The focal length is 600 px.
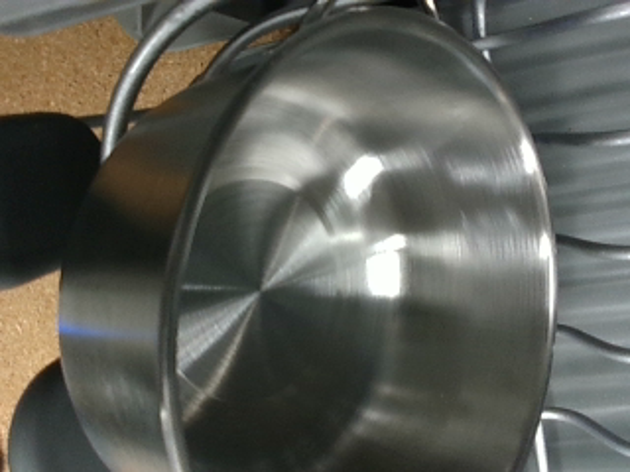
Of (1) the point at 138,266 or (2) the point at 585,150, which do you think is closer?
(1) the point at 138,266

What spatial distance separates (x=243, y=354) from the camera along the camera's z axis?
0.547 ft

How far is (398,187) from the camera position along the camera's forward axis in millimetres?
172

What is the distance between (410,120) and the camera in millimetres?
157

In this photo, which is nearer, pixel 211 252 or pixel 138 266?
pixel 138 266

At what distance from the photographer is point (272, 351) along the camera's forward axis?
171 millimetres

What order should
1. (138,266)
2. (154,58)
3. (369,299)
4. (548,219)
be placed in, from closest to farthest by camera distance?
(138,266) → (154,58) → (548,219) → (369,299)

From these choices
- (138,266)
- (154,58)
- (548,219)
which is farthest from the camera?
(548,219)

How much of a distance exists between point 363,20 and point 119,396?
0.078 metres

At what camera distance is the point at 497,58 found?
0.651ft

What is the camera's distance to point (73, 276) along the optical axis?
10.7cm

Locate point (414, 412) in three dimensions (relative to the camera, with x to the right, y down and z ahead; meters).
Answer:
(0.026, 0.051, 0.173)

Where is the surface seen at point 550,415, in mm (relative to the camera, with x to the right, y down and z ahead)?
(74, 59, 199)

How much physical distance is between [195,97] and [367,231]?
8.3 centimetres

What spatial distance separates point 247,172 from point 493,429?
0.317ft

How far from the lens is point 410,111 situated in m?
0.154

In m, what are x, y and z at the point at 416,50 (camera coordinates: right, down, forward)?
(0.019, -0.040, 0.129)

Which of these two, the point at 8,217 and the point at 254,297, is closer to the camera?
the point at 8,217

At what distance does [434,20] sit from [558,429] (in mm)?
170

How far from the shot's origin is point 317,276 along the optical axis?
0.176 m

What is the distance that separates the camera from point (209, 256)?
160mm

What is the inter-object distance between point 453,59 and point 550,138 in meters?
0.053

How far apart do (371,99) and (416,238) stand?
46mm
